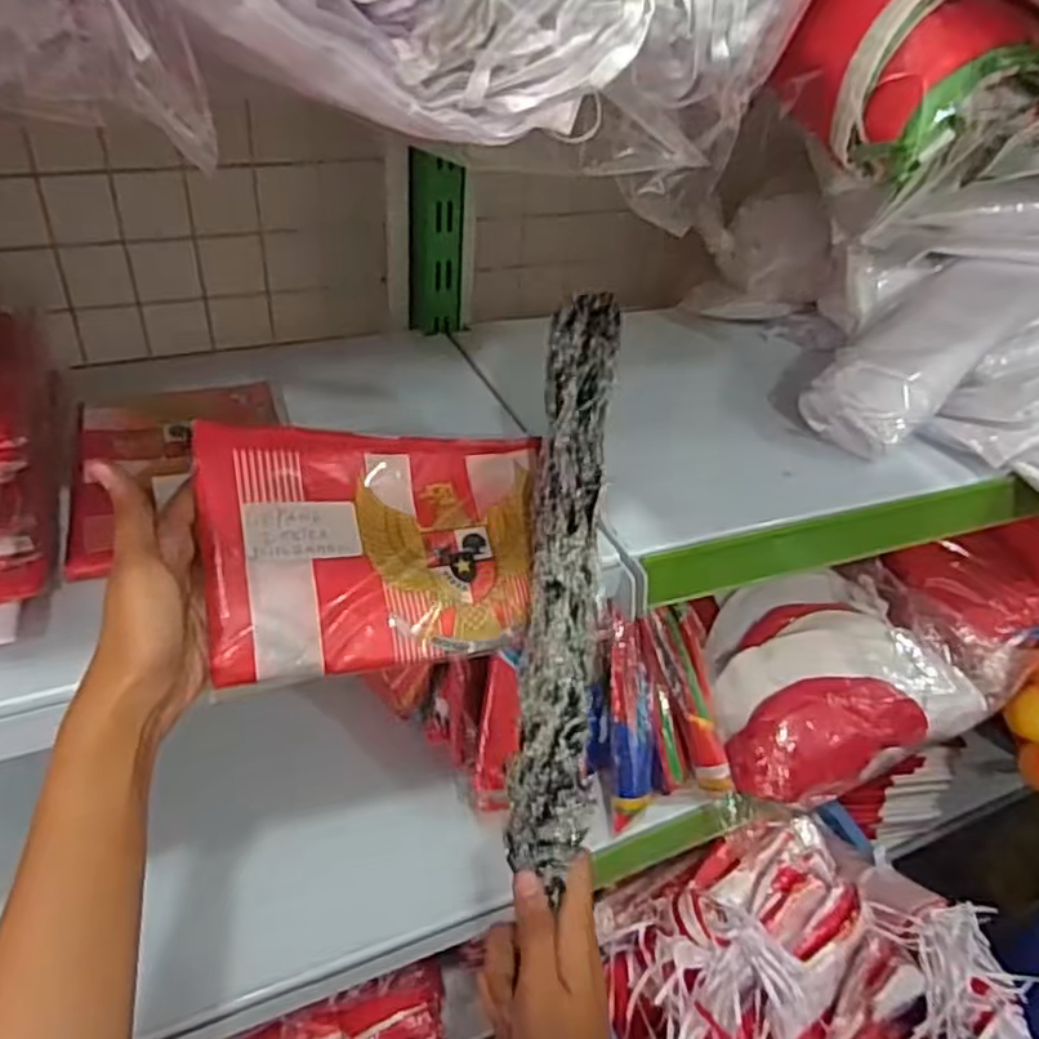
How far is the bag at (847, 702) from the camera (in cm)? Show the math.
Edge pixels: (712, 701), (987, 701)
Physical span ~ 26.8 cm
Span in pixels = 987 - 712 = 275 px
Focal length ~ 850 px
Distance from the camera = focal length * physical span / span in pixels = 850 * 26.8 / 275 = 82.8 cm
